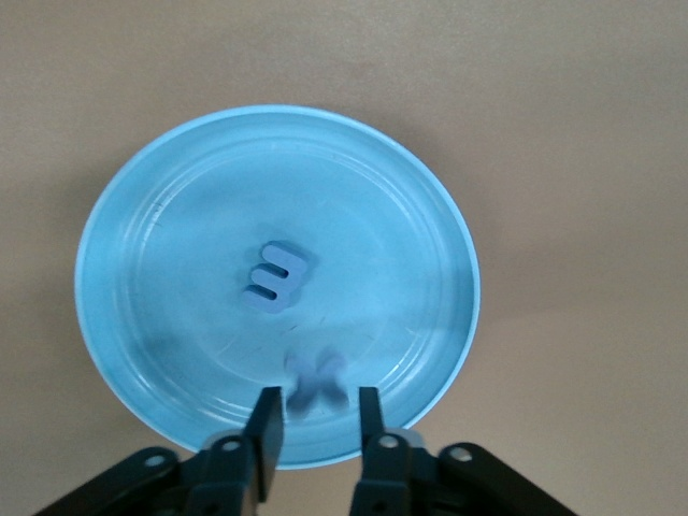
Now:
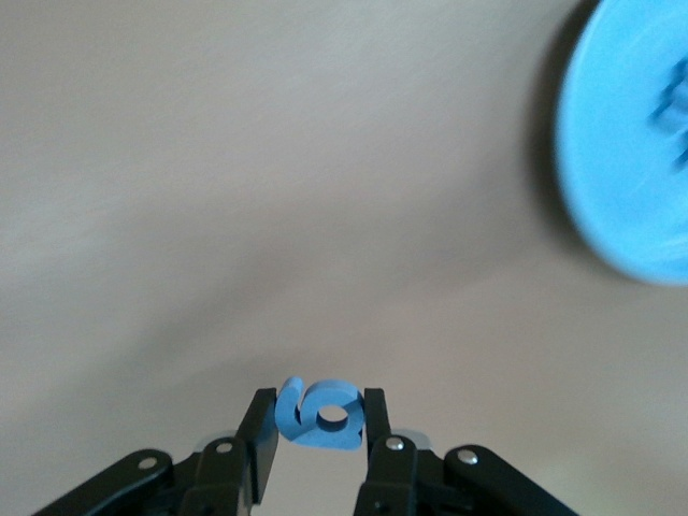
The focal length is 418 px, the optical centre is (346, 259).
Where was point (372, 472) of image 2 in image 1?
on the gripper
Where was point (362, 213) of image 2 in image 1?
out of view
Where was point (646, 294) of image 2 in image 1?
hidden
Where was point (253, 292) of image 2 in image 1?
out of view
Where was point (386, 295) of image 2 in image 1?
out of view
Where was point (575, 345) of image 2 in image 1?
hidden
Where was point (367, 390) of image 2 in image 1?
on the gripper
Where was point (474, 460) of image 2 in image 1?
on the gripper
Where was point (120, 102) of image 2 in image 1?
out of view
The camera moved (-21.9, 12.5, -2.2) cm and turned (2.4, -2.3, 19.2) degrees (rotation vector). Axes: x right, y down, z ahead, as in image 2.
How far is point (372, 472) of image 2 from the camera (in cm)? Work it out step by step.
Same point in image 1: it moves with the camera, so can't triangulate
Estimated depth ≈ 10.3 cm
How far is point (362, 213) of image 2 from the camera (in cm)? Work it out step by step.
Same point in image 1: out of view, so can't triangulate
Estimated depth ≈ 23.9 cm
